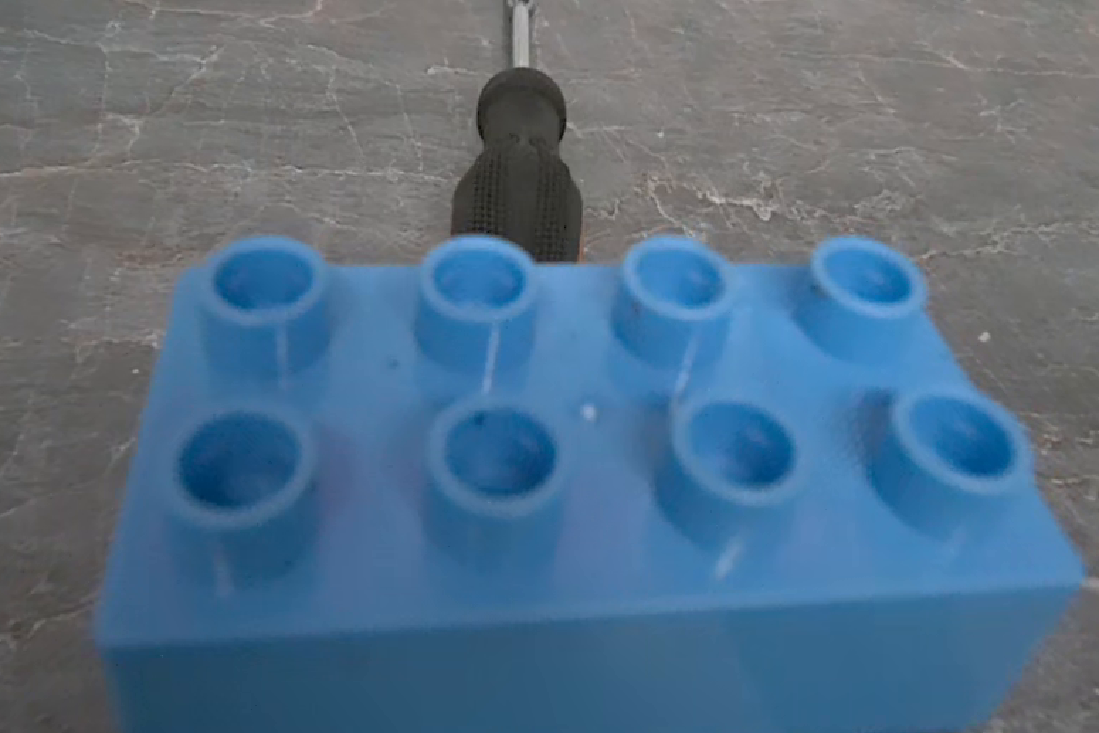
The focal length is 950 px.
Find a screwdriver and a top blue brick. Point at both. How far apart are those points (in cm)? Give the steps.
Screwdriver: pixel (516, 98), depth ≈ 24.7 cm
Top blue brick: pixel (582, 494), depth ≈ 6.4 cm
Gap across the image ≈ 5.1 cm
Depth gap = 24.7 - 6.4 = 18.3 cm
Distance = sqrt(gap across the image^2 + depth gap^2) = sqrt(5.1^2 + 18.3^2) = 19.0 cm
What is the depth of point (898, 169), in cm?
29.1
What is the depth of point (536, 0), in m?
0.347
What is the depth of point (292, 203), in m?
0.241
